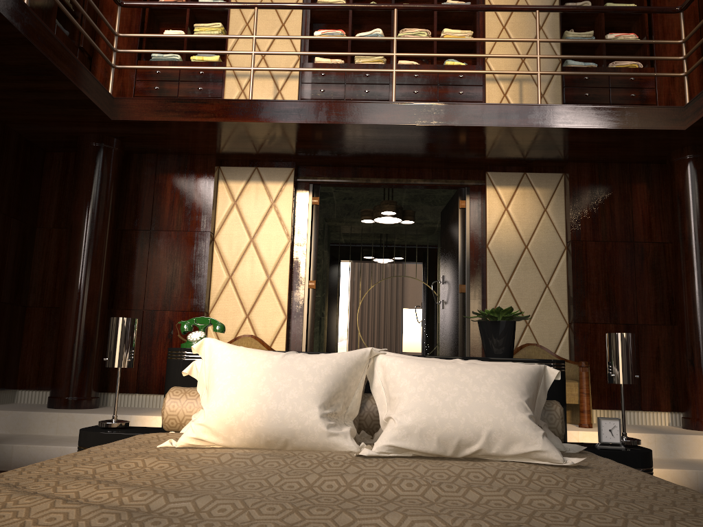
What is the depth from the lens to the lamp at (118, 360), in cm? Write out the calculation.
Edge pixels: (122, 316), (112, 428)
Physical size across the view ≈ 40.8 cm
Size in pixels = sqrt((122 - 112)^2 + (428 - 316)^2) = 112 px
Focal length ≈ 610 px
Distance = focal length * physical size / size in pixels = 610 * 40.8 / 112 = 222.2 cm
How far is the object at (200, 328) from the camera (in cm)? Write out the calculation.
Edge pixels: (179, 335), (222, 323)
Physical size across the view ≈ 18.0 cm
Size in pixels = sqrt((222 - 179)^2 + (335 - 323)^2) = 45 px
Distance = focal length * physical size / size in pixels = 610 * 18.0 / 45 = 244.0 cm
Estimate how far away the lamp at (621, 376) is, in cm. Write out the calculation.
Edge pixels: (620, 332), (626, 445)
Physical size across the view ≈ 40.7 cm
Size in pixels = sqrt((626 - 620)^2 + (445 - 332)^2) = 113 px
Distance = focal length * physical size / size in pixels = 610 * 40.7 / 113 = 219.7 cm
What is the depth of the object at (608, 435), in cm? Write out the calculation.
Edge pixels: (610, 418), (610, 449)
Physical size across the view ≈ 10.5 cm
Size in pixels = 449 - 418 = 31 px
Distance = focal length * physical size / size in pixels = 610 * 10.5 / 31 = 206.6 cm
